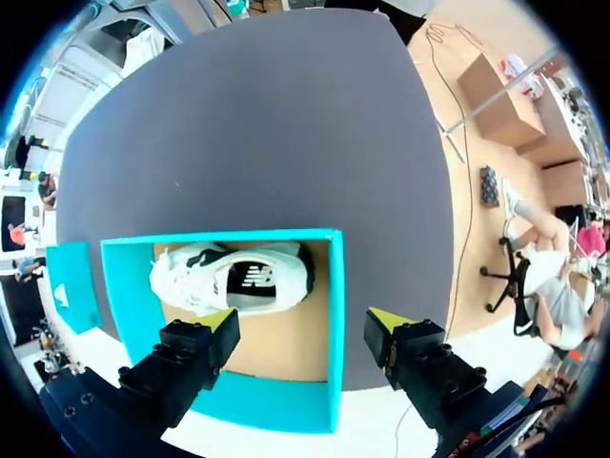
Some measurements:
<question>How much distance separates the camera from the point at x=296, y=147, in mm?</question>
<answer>approximately 315 millimetres</answer>
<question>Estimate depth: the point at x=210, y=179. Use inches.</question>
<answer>approximately 12.9 inches</answer>
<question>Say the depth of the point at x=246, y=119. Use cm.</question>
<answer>approximately 32.0 centimetres</answer>
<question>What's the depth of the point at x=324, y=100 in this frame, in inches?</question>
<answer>approximately 12.1 inches</answer>
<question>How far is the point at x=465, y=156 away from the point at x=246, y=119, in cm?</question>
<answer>approximately 141.7 centimetres</answer>
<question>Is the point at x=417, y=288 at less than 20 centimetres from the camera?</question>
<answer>no</answer>
